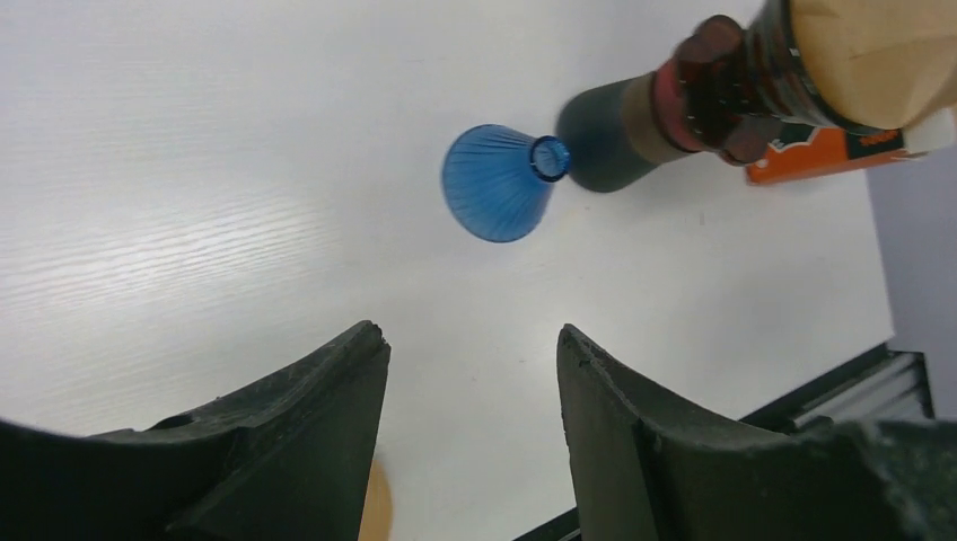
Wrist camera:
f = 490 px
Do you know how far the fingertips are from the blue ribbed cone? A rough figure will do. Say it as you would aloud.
twenty-five centimetres
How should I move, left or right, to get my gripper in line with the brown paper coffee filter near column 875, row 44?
right
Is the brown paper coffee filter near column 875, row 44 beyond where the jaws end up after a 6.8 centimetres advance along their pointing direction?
yes
